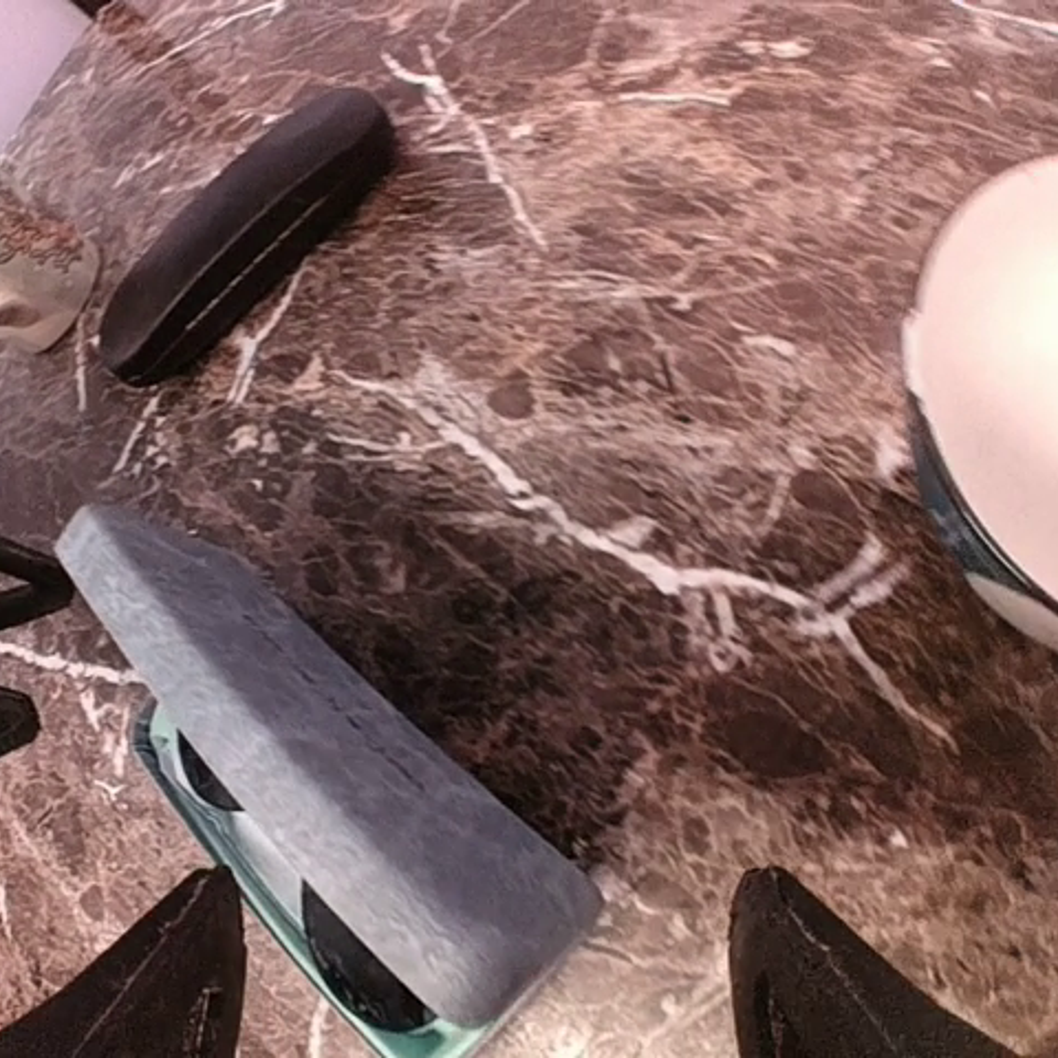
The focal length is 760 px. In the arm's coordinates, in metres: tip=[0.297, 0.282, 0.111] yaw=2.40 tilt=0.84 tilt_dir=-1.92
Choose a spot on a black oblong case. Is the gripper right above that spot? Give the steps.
Black oblong case: at (247, 230)
Where the gripper would land: (643, 839)
Error right in the picture ≈ -0.126 m
Error up in the picture ≈ 0.211 m
Picture right, in the arm's axes = (cos(yaw), sin(yaw)) = (cos(2.40), sin(2.40)) = (-0.737, 0.675)
Picture up, in the arm's axes = (-sin(yaw), cos(yaw)) = (-0.675, -0.737)
Move = error right · picture right + error up · picture up = -0.126 · (-0.737, 0.675) + 0.211 · (-0.675, -0.737) = (-0.050, -0.241) m
Target = tip + move = (0.297, 0.282) + (-0.050, -0.241) = (0.247, 0.041) m
Distance to move = √((-0.050)² + (-0.241)²) = 0.246 m
Lined up (within 0.02 m)? 0.246 ≥ 0.02, so no
